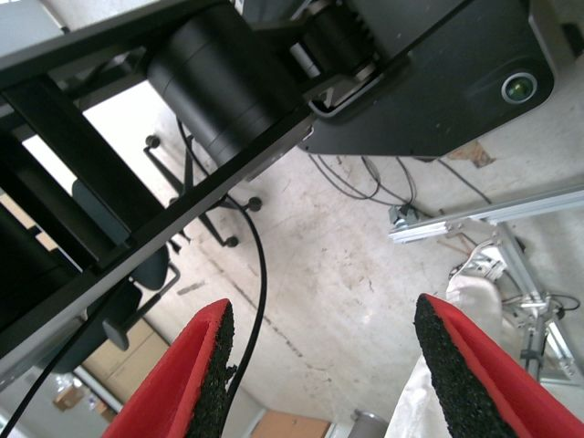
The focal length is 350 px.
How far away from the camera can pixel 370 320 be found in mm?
1800

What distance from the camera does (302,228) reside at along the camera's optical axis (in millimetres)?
1650

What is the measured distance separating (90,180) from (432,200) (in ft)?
3.646

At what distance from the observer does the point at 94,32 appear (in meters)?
0.264

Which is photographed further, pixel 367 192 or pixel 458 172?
pixel 367 192

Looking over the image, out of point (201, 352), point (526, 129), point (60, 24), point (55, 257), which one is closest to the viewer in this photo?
point (201, 352)

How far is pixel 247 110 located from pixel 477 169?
2.964 ft

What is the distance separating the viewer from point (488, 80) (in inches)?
25.05

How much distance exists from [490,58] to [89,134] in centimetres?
65.9

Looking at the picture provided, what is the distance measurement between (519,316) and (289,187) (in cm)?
95.6

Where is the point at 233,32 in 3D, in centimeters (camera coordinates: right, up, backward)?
(-5.9, 18.5, -33.6)

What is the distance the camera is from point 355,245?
1515mm

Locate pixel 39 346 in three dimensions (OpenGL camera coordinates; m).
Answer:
(-0.161, -0.077, -0.219)

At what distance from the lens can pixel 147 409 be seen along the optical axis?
0.062 meters

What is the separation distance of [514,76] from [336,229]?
0.979m

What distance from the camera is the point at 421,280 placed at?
1.429 metres

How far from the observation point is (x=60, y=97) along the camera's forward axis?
0.815 feet

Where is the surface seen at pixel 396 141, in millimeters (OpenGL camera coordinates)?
(223, 182, -771)

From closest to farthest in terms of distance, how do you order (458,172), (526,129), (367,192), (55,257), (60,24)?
(55,257) < (526,129) < (458,172) < (367,192) < (60,24)

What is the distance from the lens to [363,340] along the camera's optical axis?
195.2 cm

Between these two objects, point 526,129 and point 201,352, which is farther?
point 526,129

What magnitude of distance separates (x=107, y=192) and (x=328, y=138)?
25.90 inches

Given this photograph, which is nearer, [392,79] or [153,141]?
[392,79]
